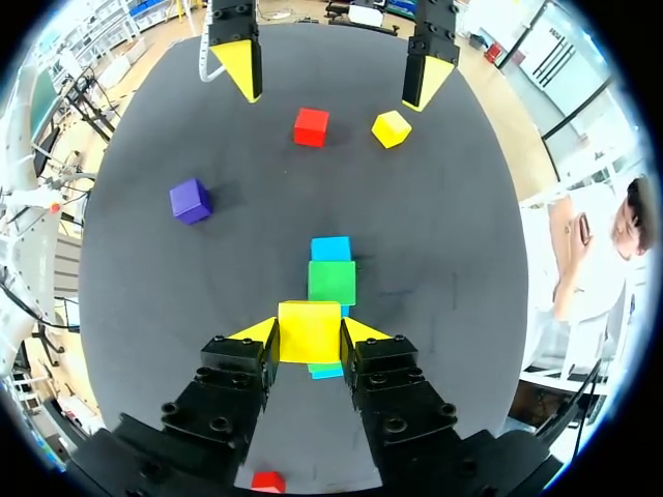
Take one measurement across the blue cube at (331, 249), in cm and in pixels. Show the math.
Actual size ≈ 3.1 cm
Edge pixels: (311, 249), (350, 249)
Size in pixels = 350 - 311 = 39 px
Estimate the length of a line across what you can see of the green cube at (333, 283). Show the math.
Actual size ≈ 3.0 cm
Edge pixels: (308, 283), (354, 283)
Size in pixels = 354 - 308 = 46 px
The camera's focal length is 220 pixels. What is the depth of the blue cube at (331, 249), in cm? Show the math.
Depth = focal length × actual size / size in pixels = 220 × 3.1 / 39 = 17.5 cm
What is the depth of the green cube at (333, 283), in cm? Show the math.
Depth = focal length × actual size / size in pixels = 220 × 3.0 / 46 = 14.3 cm
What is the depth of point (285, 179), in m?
0.214
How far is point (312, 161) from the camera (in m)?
0.221
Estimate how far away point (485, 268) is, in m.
0.215
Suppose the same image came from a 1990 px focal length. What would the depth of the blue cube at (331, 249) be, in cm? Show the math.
Depth = focal length × actual size / size in pixels = 1990 × 3.1 / 39 = 158.2 cm
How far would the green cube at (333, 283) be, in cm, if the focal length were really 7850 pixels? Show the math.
Depth = focal length × actual size / size in pixels = 7850 × 3.0 / 46 = 512.0 cm
